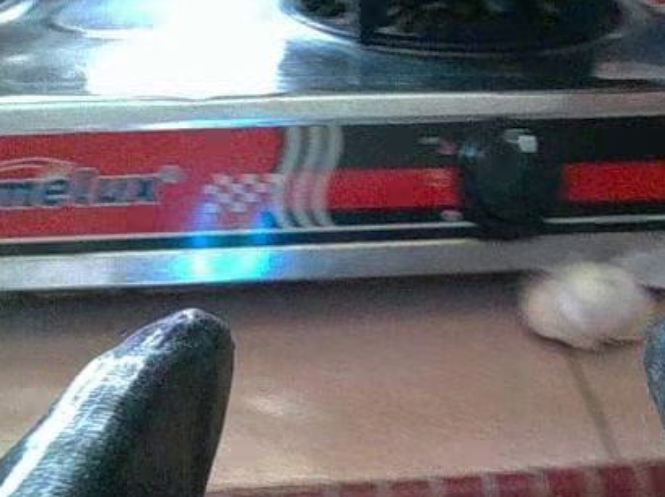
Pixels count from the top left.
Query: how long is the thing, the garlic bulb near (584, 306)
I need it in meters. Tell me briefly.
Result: Probably 0.054 m.
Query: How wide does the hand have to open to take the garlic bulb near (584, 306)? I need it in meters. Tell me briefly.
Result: Roughly 0.038 m.
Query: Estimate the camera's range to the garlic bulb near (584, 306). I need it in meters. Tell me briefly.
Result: Roughly 0.284 m from the viewpoint.
